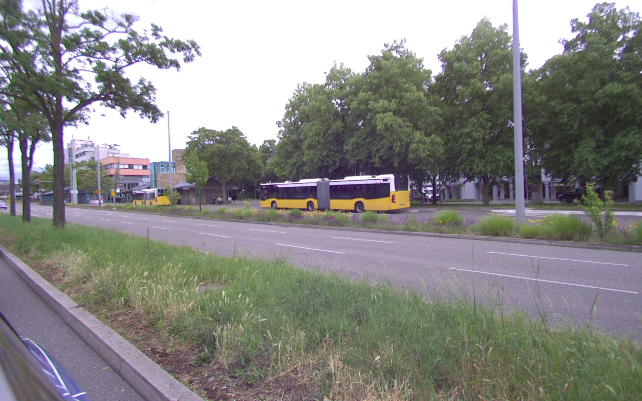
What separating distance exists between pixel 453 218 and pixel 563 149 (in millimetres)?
19974

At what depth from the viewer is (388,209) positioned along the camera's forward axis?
25.9 meters

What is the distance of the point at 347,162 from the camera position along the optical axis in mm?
35834

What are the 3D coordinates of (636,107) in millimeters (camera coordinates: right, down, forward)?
(21518, -5981, 22424)

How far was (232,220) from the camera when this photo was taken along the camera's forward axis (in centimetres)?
2515

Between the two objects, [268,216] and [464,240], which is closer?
[464,240]

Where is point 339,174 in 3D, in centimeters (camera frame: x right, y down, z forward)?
(256, -265, 3651)

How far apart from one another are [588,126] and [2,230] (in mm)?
36429

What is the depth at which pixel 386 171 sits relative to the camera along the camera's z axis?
32.3 meters

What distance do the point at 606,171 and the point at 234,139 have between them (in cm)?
4462

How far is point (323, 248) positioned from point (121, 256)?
5.57 m

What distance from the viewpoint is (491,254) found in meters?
9.22

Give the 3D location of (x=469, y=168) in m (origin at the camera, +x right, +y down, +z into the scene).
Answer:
(12.88, -2.48, 27.91)

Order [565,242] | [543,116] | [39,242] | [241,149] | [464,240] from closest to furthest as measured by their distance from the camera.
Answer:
[39,242]
[565,242]
[464,240]
[543,116]
[241,149]

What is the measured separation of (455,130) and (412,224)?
1719 cm

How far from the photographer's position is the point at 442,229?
1403 centimetres

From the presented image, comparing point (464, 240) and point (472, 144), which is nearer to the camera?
point (464, 240)

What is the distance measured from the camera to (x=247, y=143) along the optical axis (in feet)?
177

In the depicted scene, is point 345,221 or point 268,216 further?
point 268,216

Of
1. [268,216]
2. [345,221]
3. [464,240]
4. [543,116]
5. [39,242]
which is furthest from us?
[543,116]

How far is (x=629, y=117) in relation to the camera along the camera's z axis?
2415 cm

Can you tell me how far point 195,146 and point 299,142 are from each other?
21.2m

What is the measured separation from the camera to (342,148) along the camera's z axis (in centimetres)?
3391
